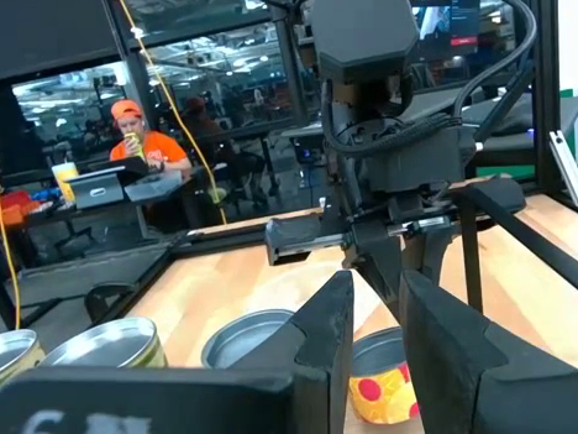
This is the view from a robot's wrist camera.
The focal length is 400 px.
I'm teleoperating. How do I nudge the gripper in its own frame to get to the orange can @ (381,385)?
right: 19 millimetres, down: 143 millimetres, forward: 116 millimetres

